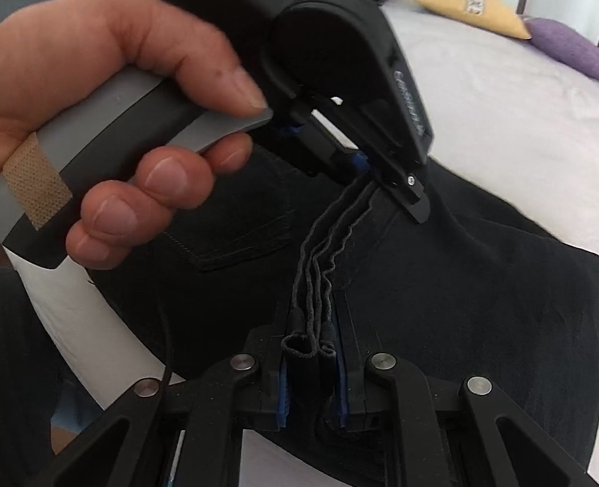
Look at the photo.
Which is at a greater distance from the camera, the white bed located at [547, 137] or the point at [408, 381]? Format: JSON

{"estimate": "white bed located at [547, 137]"}

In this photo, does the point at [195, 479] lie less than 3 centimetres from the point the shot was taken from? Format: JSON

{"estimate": false}

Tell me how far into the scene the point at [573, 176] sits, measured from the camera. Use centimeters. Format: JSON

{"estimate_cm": 34.2}

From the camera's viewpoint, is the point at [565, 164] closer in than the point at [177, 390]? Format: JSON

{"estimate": false}

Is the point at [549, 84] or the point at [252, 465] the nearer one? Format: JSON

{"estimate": "point at [252, 465]"}

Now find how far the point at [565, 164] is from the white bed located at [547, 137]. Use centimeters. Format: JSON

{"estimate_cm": 7.3}

